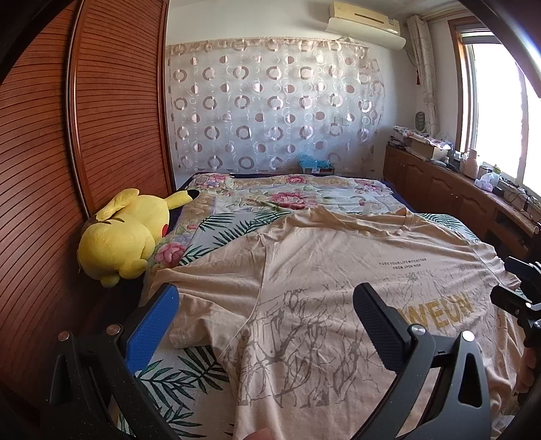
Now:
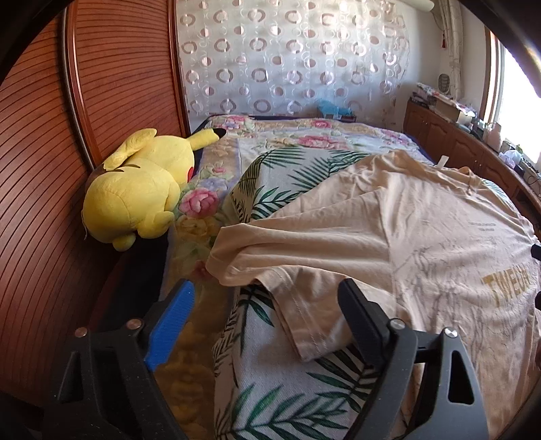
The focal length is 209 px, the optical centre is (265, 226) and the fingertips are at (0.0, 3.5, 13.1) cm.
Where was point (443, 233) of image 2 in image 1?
[333, 276]
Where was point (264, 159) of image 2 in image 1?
[202, 224]
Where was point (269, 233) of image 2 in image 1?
[178, 275]
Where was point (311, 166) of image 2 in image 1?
[233, 228]
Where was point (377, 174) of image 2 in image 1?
[287, 230]
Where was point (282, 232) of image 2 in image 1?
[186, 275]
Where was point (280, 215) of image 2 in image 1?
[191, 264]
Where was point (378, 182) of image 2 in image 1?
[281, 238]
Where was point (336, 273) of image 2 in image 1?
[208, 300]
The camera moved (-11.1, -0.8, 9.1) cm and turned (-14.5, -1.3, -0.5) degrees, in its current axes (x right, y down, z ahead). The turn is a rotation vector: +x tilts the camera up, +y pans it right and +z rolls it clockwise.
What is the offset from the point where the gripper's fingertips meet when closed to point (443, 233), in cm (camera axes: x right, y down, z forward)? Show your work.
Same point in image 1: (333, 276)
Lens distortion: too large to triangulate
Depth ≈ 17.7 cm
Right of the camera ≈ 20.7 cm
Down from the camera ≈ 0.8 cm
Offset = (right, down, depth) - fingertips = (20.7, 0.8, 17.7) - (0.0, 3.5, 13.1) = (20.7, -2.7, 4.6) cm
Would the fingertips close on that exact spot? no
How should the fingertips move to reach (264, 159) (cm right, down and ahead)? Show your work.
Same point in image 1: (202, 224)
Lens distortion: small
Without the rotation = (202, 224) rotated by (14.5, 1.3, 0.5) degrees = (205, 169)
Parallax in x = 205 - 264 = -59 px
Pixels from centre = 205 - 265 = -60 px
Depth = (focal length × move right - pixels from centre × move ahead) / parallax = (209 × (-11.1) - (-60) × 9.1) / (-59) = (-2319.9 - (-546)) / (-59) = -1773.9 / (-59) = 30.1 cm
Right of the camera ≈ -0.1 cm
Down from the camera ≈ -10.0 cm
Offset = (right, down, depth) - fingertips = (-0.1, -10.0, 30.1) - (0.0, 3.5, 13.1) = (-0.1, -13.5, 17.0) cm
Would the fingertips close on that exact spot? no
